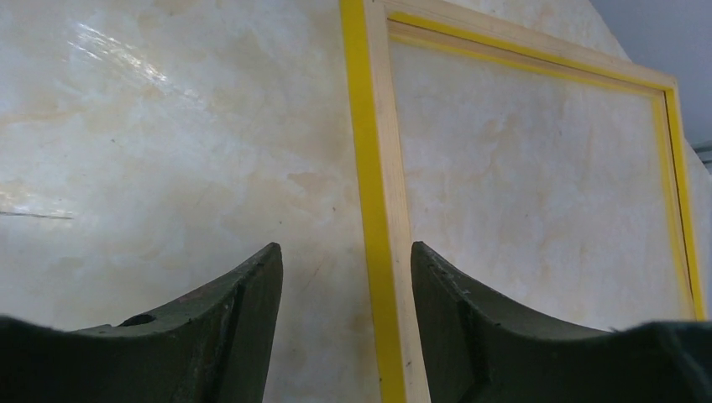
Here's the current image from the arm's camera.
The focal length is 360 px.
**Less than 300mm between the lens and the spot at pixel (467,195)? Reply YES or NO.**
YES

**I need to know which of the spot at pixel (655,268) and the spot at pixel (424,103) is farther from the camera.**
the spot at pixel (655,268)

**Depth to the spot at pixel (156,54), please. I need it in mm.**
143mm

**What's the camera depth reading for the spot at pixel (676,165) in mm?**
417mm

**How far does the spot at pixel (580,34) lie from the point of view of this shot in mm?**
337mm

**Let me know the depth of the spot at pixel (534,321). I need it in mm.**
78mm

